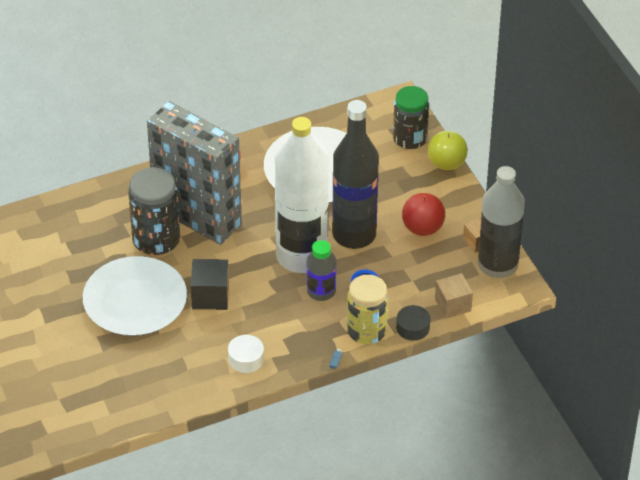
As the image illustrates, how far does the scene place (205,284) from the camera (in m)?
3.851

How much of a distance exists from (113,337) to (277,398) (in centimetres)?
29.3

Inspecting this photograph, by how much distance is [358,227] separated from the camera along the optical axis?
3.945 meters

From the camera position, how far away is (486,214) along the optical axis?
3848 millimetres

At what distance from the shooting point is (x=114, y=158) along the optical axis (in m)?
5.051

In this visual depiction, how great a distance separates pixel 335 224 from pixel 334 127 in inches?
10.85

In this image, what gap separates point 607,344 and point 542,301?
0.384 m

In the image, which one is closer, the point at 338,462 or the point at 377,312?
the point at 377,312

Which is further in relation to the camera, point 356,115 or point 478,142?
point 478,142

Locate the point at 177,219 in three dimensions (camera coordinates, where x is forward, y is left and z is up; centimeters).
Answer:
(394.2, 23.9, 3.4)

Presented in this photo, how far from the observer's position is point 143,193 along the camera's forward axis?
3877 mm

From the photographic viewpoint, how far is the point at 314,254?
3842 millimetres

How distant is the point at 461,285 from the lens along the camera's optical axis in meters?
3.868

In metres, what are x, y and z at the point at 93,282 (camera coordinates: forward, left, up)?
(3.909, 0.377, -0.071)

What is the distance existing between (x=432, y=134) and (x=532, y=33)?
0.251 meters

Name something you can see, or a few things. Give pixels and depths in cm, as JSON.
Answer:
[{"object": "bottle", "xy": [501, 226], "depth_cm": 384.7}]

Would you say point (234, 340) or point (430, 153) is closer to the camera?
point (234, 340)

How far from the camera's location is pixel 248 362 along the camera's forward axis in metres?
3.782
